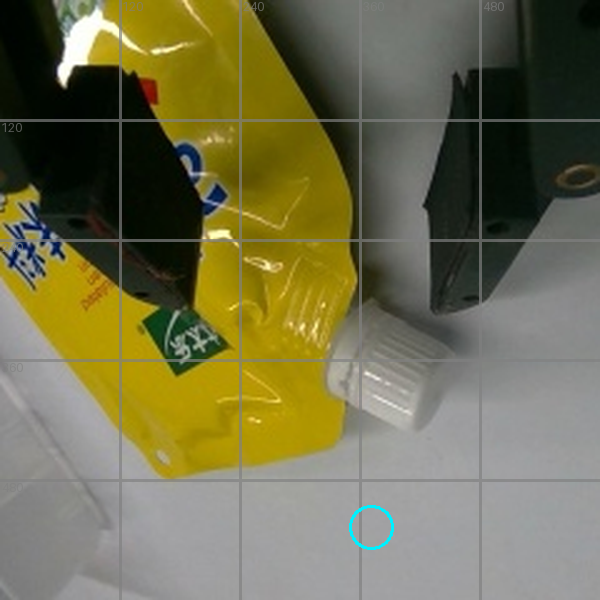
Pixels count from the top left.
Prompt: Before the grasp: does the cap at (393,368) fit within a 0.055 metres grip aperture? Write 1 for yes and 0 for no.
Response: 1

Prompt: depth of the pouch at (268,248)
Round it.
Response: approximately 0.10 metres

